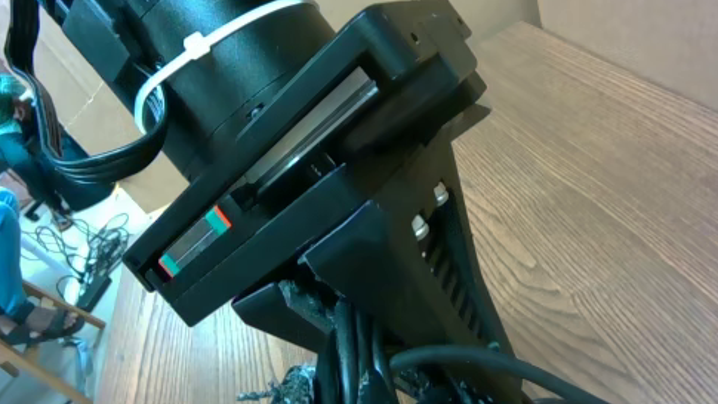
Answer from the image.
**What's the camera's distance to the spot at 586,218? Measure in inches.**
19.5 inches.

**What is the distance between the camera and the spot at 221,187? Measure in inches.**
4.3 inches.

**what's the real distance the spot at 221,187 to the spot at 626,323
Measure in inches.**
15.8 inches.

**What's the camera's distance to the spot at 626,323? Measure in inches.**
15.8 inches.

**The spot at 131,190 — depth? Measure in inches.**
33.4 inches.

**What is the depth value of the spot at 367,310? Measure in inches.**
4.4 inches.

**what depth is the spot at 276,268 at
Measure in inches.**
4.4 inches.

